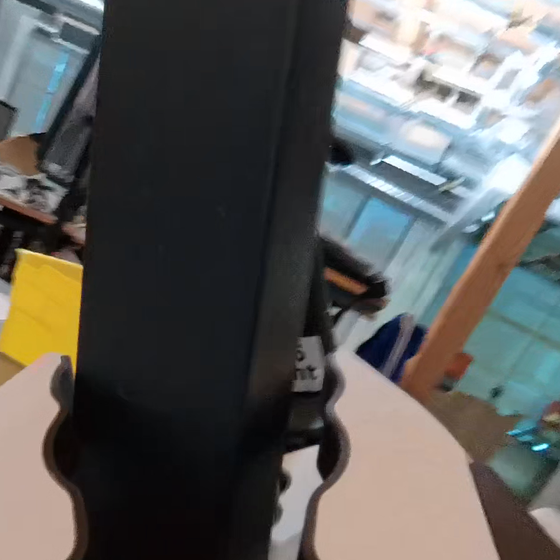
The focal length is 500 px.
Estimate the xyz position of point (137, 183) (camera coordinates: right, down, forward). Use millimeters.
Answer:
(-31, -19, 108)

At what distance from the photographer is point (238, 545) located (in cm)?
9.6

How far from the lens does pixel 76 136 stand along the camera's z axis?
3.946 ft

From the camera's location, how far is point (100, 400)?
0.11 m

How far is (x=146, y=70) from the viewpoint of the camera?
110 mm

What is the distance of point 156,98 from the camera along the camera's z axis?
10.8 cm

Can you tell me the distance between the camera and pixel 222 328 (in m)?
0.10

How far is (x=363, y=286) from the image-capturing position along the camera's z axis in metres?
1.81

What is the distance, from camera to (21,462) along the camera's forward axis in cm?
7.9

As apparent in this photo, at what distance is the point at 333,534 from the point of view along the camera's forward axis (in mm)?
72
